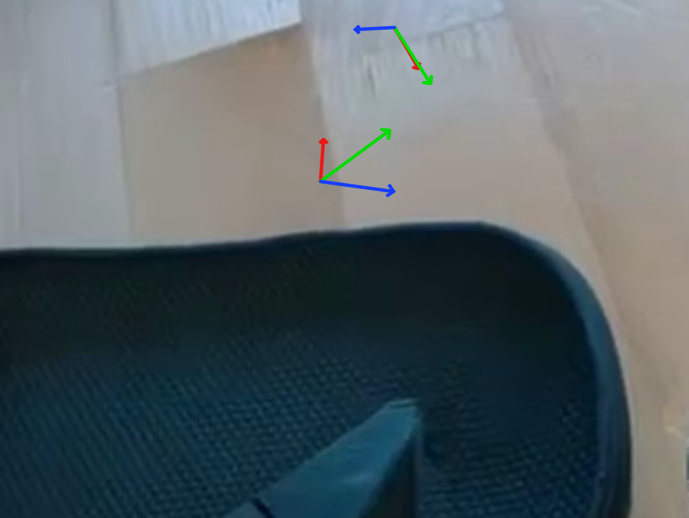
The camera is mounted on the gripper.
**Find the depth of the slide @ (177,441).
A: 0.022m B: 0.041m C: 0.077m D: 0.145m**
D

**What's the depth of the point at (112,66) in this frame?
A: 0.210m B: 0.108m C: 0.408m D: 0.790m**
A

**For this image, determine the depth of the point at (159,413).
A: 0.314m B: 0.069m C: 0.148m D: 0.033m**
C

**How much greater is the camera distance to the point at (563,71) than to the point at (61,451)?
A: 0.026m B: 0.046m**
A

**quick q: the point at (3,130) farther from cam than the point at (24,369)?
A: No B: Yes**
B

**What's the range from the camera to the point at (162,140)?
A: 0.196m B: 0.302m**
A

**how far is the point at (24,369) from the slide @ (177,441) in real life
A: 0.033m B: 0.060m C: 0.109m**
A

